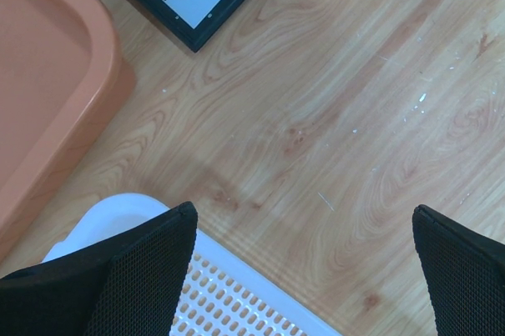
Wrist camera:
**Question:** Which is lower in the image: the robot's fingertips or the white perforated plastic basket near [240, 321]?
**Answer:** The white perforated plastic basket near [240, 321].

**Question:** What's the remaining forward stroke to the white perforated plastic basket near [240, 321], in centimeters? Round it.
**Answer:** Approximately 2 cm.

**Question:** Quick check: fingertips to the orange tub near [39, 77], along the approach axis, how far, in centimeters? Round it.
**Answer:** Approximately 19 cm.

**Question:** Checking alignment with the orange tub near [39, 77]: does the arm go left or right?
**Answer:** Left.

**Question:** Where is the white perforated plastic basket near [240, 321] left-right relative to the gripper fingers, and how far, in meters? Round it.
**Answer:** 0.06 m to the left.

